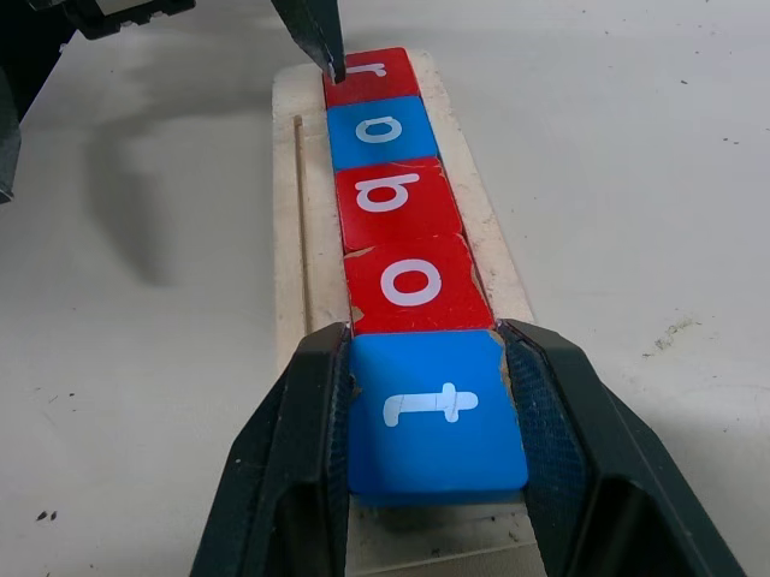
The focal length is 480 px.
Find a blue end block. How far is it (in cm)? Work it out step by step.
Pixel: (434, 423)
Edges: (433, 333), (439, 502)
Apparent span = sqrt((439 - 433)**2 + (502 - 333)**2) = 169 px
True span ~ 3.1 cm
Distance from the camera = focal length * true span / apparent span = 480 * 3.1 / 169 = 8.8 cm
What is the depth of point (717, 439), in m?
0.103
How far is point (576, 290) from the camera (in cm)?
12.6
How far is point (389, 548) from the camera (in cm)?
8.8
